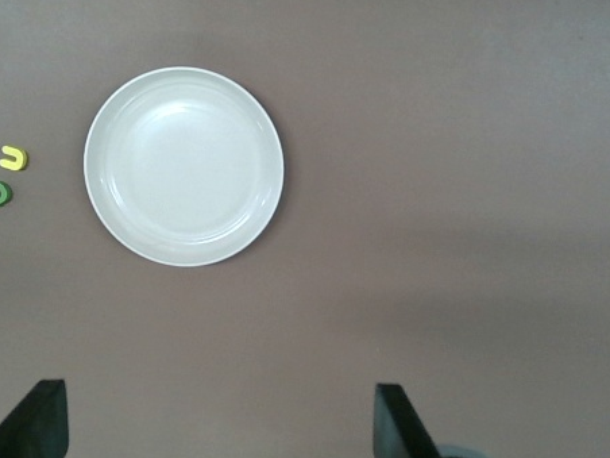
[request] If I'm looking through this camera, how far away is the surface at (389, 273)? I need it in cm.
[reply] 56.6 centimeters
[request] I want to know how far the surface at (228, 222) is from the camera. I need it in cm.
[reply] 54.0 centimeters
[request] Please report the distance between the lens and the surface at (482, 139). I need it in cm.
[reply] 54.0 centimeters
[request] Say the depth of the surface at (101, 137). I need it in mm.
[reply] 503 millimeters
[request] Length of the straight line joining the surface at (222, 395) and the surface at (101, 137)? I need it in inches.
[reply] 12.3 inches
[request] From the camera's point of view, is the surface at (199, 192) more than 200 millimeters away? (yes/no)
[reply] yes
